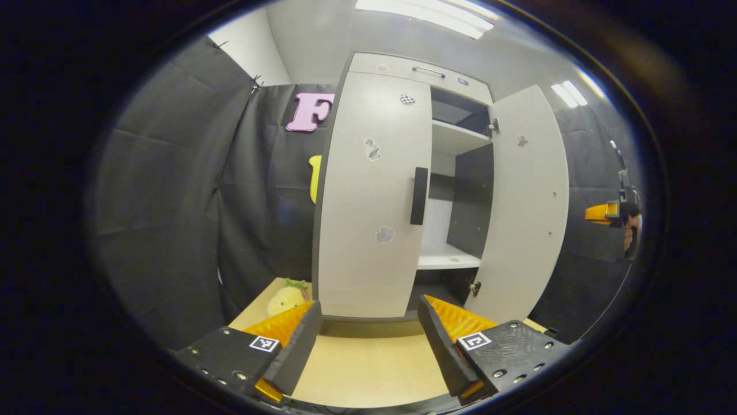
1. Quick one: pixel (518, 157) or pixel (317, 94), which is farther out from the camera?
pixel (317, 94)
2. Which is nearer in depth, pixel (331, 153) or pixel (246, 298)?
pixel (331, 153)
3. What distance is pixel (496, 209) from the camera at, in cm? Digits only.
46.3
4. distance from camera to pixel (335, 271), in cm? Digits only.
45.0
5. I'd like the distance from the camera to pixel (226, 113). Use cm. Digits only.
67.1
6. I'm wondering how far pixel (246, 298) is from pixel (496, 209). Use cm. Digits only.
140.1
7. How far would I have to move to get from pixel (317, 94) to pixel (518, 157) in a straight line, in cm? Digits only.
111.1
